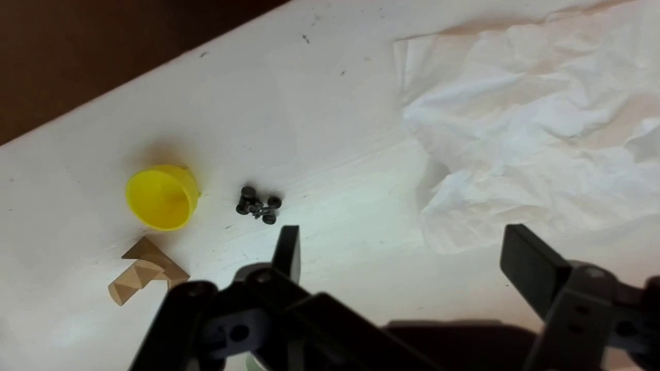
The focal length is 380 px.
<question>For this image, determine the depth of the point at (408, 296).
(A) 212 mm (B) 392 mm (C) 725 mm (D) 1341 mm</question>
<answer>B</answer>
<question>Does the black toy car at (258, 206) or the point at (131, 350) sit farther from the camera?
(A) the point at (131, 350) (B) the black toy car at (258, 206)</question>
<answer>A</answer>
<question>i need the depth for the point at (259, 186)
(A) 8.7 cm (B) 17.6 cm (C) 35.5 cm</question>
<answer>C</answer>
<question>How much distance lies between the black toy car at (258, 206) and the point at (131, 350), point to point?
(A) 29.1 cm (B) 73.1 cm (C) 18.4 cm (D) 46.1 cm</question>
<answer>A</answer>
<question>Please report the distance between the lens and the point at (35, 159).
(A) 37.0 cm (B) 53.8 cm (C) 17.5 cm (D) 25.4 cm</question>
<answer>A</answer>
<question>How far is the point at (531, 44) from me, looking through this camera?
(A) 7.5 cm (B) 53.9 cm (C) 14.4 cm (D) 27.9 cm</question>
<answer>D</answer>
